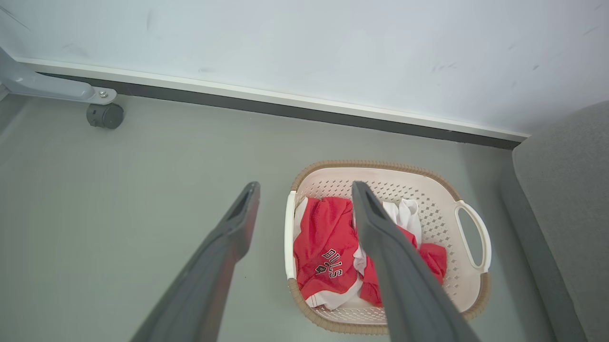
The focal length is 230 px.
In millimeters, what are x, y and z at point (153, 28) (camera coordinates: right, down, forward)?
(-266, -272, 394)

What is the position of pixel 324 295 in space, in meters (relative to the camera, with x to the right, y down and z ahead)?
(0.031, 0.176, 0.359)

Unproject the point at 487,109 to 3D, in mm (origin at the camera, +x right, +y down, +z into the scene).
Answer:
(438, -175, 543)

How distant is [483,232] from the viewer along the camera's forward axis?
0.334m

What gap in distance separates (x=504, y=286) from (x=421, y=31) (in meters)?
0.534

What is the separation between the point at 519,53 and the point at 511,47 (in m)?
0.029

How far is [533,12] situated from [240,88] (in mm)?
547

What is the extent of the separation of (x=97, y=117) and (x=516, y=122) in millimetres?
953

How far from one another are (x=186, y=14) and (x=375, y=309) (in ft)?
1.898

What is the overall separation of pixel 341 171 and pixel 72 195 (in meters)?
0.474

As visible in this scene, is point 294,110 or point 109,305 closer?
point 109,305

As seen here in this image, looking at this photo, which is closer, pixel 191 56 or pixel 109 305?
pixel 109 305

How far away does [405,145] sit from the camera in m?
0.595

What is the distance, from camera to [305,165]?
515 mm

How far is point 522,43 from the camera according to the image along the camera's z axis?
406mm

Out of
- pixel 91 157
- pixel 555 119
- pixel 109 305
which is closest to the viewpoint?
pixel 109 305

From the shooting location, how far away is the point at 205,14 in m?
0.377

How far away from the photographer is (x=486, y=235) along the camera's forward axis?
33.1cm

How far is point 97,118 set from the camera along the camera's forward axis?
43.2cm

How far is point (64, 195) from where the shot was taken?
1.290 feet

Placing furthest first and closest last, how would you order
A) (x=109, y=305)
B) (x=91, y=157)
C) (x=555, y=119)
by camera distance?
(x=555, y=119)
(x=91, y=157)
(x=109, y=305)

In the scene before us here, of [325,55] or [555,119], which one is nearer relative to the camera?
[325,55]

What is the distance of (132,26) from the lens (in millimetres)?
391
